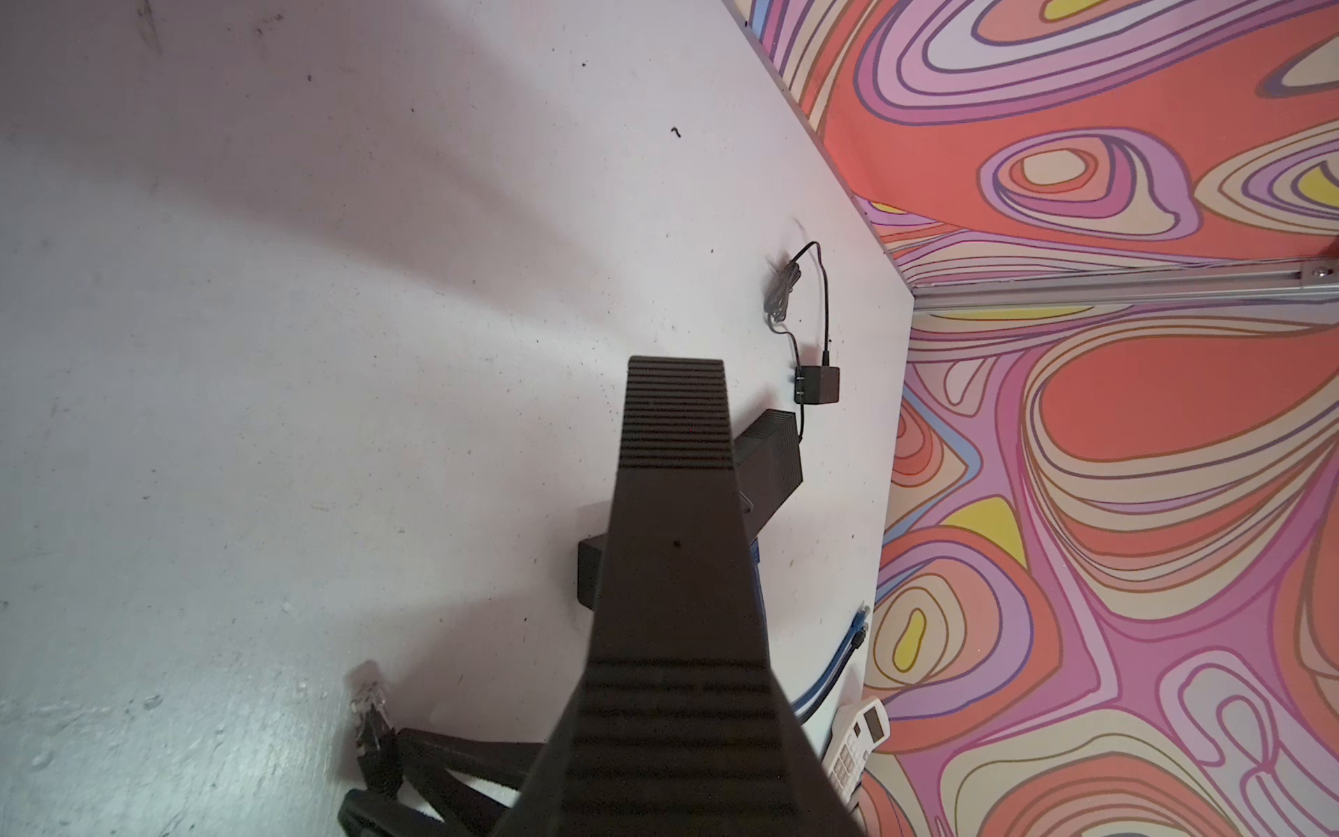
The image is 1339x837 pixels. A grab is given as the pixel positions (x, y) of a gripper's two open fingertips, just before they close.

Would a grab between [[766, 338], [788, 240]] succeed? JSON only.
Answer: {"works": true}

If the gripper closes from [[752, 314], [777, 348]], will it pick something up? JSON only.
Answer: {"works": false, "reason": "misses"}

